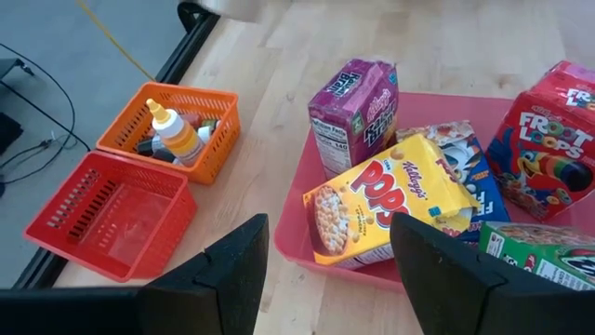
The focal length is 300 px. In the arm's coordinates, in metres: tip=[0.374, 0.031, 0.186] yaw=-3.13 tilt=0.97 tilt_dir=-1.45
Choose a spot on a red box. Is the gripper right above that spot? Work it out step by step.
Red box: pixel (548, 130)
Where the gripper would land: (348, 316)
Error right in the picture ≈ 0.154 m
Error up in the picture ≈ 0.096 m
Picture right, in the arm's axes = (cos(yaw), sin(yaw)) = (cos(-3.13), sin(-3.13)) = (-1.000, -0.012)
Picture up, in the arm's axes = (-sin(yaw), cos(yaw)) = (0.012, -1.000)
Move = error right × picture right + error up × picture up = 0.154 × (-1.000, -0.012) + 0.096 × (0.012, -1.000) = (-0.153, -0.098) m
Target = tip + move = (0.374, 0.031) + (-0.153, -0.098) = (0.221, -0.067) m
Length of the move = √((-0.153)² + (-0.098)²) = 0.182 m
Lined up (within 0.02 m)? 0.182 ≥ 0.02, so no
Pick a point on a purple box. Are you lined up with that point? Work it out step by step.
Purple box: pixel (353, 102)
Where the gripper would land: (348, 316)
Error right in the picture ≈ 0.021 m
Error up in the picture ≈ 0.127 m
Picture right, in the arm's axes = (cos(yaw), sin(yaw)) = (cos(-3.13), sin(-3.13)) = (-1.000, -0.012)
Picture up, in the arm's axes = (-sin(yaw), cos(yaw)) = (0.012, -1.000)
Move = error right × picture right + error up × picture up = 0.021 × (-1.000, -0.012) + 0.127 × (0.012, -1.000) = (-0.019, -0.127) m
Target = tip + move = (0.374, 0.031) + (-0.019, -0.127) = (0.355, -0.096) m
Length of the move = √((-0.019)² + (-0.127)²) = 0.128 m
Lined up (within 0.02 m)? 0.128 ≥ 0.02, so no
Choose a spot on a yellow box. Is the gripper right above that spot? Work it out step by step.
Yellow box: pixel (386, 201)
Where the gripper would land: (348, 316)
Error right in the picture ≈ 0.039 m
Error up in the picture ≈ 0.069 m
Picture right, in the arm's axes = (cos(yaw), sin(yaw)) = (cos(-3.13), sin(-3.13)) = (-1.000, -0.012)
Picture up, in the arm's axes = (-sin(yaw), cos(yaw)) = (0.012, -1.000)
Move = error right × picture right + error up × picture up = 0.039 × (-1.000, -0.012) + 0.069 × (0.012, -1.000) = (-0.038, -0.069) m
Target = tip + move = (0.374, 0.031) + (-0.038, -0.069) = (0.336, -0.038) m
Length of the move = √((-0.038)² + (-0.069)²) = 0.079 m
Lined up (within 0.02 m)? 0.079 ≥ 0.02, so no
